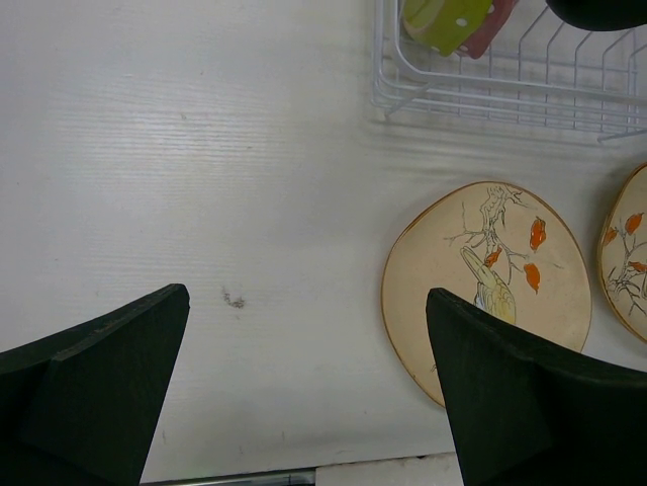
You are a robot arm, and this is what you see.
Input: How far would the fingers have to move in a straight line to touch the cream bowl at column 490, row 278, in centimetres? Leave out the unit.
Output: 26.7
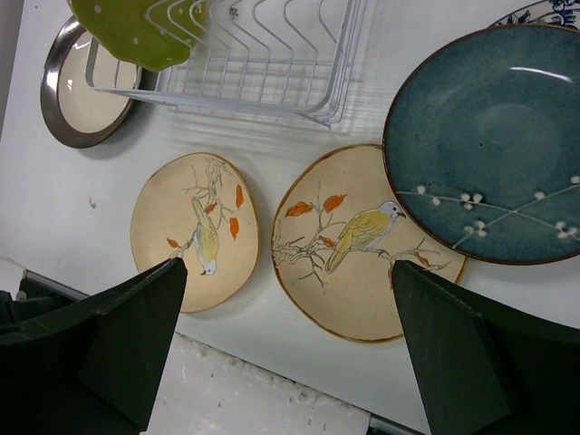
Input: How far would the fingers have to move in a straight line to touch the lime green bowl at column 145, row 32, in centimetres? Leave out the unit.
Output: 39.0
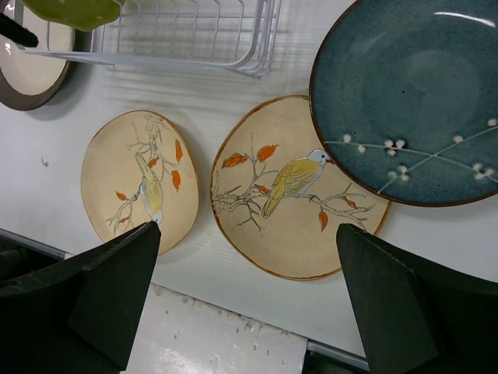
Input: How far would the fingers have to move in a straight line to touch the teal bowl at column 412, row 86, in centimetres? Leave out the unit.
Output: 23.9
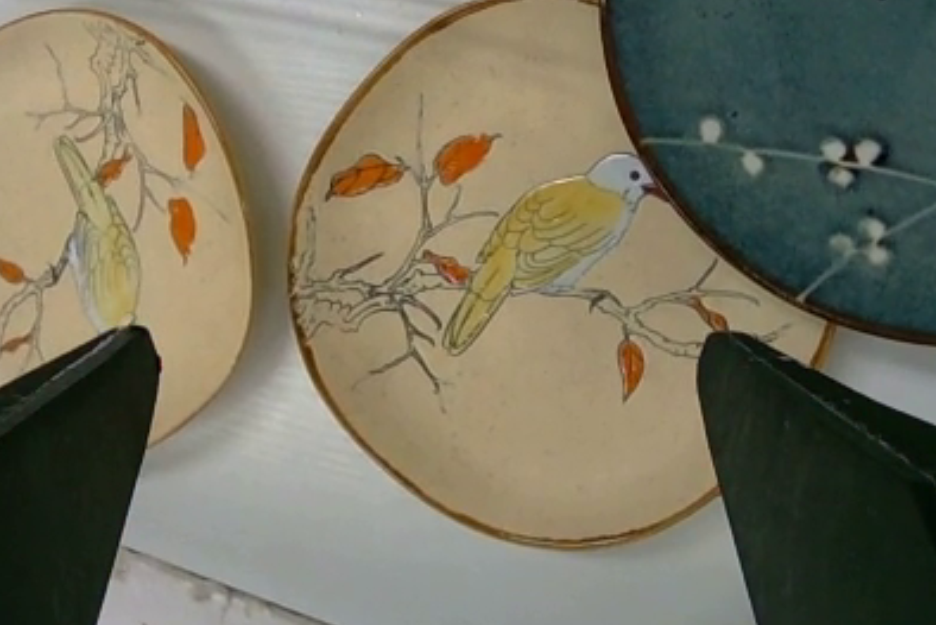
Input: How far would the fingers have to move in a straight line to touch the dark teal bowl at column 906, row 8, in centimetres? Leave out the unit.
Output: 22.9
